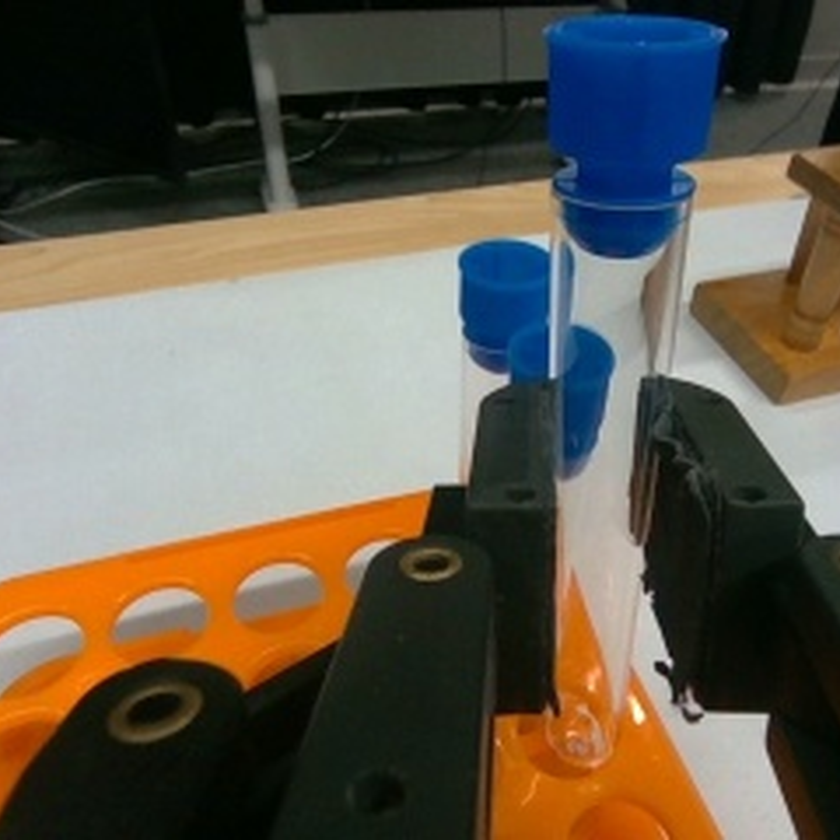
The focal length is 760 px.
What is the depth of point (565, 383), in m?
0.08
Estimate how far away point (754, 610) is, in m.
0.08
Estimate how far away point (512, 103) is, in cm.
224.2
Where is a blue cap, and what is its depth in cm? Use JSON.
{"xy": [498, 264], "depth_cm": 12.8}
